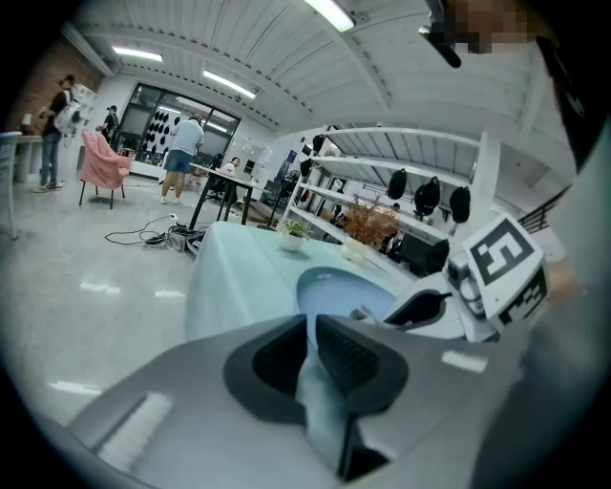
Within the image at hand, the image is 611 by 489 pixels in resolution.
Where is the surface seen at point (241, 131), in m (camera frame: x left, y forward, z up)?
(2.010, 3.407, 3.311)

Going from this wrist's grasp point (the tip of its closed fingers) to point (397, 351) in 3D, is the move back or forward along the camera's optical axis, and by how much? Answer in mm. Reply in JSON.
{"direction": "back", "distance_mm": 62}

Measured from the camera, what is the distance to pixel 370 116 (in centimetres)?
197.4

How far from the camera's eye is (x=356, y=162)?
1.394m

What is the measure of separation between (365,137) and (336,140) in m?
0.542

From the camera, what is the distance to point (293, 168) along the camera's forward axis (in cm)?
472.5

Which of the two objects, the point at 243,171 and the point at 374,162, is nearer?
the point at 374,162

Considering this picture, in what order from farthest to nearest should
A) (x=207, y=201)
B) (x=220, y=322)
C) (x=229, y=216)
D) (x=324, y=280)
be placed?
(x=207, y=201) → (x=229, y=216) → (x=324, y=280) → (x=220, y=322)

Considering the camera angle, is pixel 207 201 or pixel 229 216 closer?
pixel 229 216

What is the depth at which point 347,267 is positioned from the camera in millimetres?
447

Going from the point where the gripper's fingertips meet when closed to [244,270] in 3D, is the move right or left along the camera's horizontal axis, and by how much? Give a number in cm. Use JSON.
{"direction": "left", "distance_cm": 10.4}

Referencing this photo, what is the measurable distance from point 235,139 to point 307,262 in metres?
4.775

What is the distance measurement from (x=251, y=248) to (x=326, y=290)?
168 millimetres

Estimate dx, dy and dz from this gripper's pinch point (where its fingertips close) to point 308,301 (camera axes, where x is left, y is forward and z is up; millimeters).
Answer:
(8, 80, -27)

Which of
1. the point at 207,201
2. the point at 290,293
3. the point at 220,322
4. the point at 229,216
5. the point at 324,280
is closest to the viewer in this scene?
the point at 220,322

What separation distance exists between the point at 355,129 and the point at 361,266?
1770 millimetres

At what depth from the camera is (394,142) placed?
1326 mm

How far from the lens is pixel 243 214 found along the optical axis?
1635mm

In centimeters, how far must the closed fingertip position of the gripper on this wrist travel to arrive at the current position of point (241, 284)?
11.4

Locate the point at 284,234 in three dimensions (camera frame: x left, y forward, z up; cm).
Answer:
(5.9, 33.8, 2.0)

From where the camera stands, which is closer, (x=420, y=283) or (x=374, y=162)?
(x=420, y=283)

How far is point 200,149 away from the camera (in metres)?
3.236

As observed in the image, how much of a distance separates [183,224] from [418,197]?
99.58 inches

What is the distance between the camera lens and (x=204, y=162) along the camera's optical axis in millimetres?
3442

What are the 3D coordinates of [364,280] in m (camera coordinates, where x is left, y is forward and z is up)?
(-0.118, 0.292, -0.080)

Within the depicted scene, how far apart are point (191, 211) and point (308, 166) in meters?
2.042

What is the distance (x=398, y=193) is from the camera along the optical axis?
107.0cm
